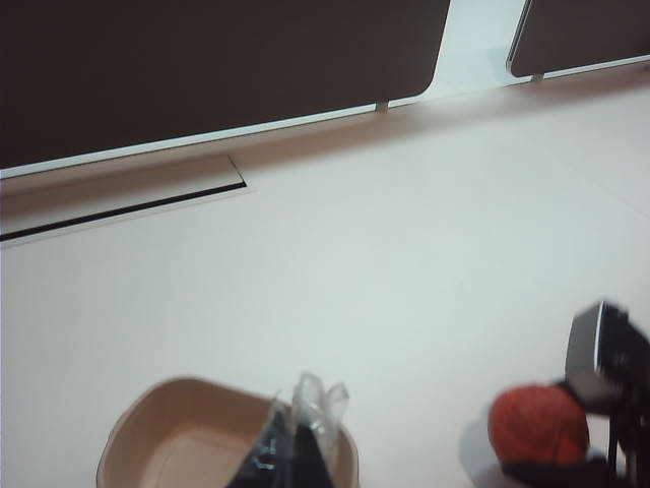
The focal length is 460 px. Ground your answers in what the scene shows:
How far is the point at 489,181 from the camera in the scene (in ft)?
2.403

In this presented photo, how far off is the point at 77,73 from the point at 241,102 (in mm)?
223

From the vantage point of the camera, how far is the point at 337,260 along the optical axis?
0.579m

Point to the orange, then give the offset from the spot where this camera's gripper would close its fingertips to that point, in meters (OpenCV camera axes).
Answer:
[537,425], offset (0.154, 0.090, 0.234)

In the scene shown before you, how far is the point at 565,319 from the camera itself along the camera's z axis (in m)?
0.535

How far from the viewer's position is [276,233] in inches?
24.01

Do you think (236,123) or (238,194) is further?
(236,123)

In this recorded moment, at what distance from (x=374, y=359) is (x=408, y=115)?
55.2cm

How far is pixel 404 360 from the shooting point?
0.480 m

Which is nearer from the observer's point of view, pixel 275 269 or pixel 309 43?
pixel 275 269

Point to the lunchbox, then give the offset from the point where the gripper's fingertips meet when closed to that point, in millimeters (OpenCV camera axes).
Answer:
(117, 459), offset (-156, 125, 259)

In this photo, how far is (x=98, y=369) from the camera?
0.448 metres

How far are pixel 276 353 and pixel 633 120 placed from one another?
0.875 m

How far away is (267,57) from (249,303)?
0.384 m

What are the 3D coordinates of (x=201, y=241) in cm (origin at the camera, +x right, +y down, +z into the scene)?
(-16.8, -0.5, 58.9)

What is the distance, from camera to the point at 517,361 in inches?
19.22

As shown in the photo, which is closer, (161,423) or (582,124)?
(161,423)

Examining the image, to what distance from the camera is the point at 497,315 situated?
532 millimetres

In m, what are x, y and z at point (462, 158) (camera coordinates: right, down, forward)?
(0.218, -0.147, 0.779)
